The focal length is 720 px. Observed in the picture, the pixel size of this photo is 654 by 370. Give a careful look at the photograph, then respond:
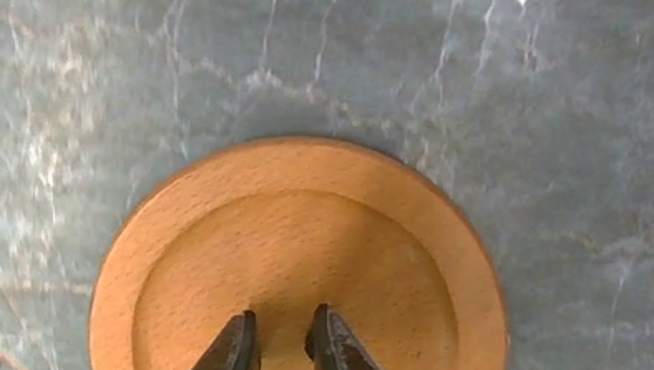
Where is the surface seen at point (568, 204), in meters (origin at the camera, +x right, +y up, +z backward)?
(0.051, -0.004, -0.154)

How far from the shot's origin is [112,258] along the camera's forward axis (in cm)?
15.2

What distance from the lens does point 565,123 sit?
15.2cm

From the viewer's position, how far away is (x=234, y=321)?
0.14m

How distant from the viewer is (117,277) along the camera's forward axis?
152mm

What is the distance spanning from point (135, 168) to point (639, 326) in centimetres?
11.5

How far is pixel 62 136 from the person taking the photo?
15.2cm

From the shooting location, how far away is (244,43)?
150 millimetres

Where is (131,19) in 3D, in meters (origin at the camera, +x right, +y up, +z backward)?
(-0.040, 0.034, -0.149)

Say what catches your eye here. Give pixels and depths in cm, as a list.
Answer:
- coaster [299, 246]: 15.2 cm

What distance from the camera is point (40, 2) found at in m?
0.15

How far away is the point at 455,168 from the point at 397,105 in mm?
18

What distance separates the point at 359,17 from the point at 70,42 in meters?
0.06

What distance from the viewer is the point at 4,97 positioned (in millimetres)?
151

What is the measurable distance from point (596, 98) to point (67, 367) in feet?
0.42
